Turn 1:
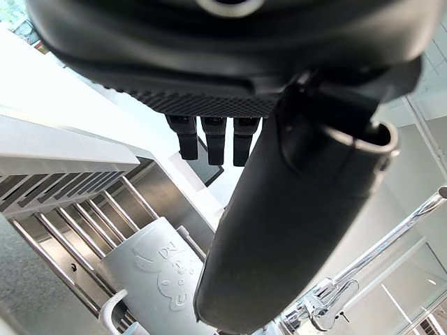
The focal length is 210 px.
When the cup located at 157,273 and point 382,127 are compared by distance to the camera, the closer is point 382,127.
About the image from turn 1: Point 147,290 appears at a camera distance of 18.6 cm.
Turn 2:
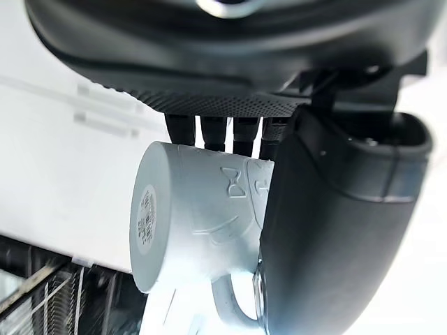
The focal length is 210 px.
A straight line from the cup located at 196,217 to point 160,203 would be 1.8 cm long.
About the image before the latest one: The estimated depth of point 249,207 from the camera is 6.2 cm.
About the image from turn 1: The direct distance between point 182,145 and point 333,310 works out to 43.6 cm.
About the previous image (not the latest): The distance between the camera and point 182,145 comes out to 15.8 cm.
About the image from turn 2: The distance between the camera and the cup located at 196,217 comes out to 8.7 cm.
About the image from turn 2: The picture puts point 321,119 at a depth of 4.8 cm.
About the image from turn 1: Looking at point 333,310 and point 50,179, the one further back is point 333,310.
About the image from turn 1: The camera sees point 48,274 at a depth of 10.1 cm.
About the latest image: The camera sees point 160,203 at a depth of 9.2 cm.
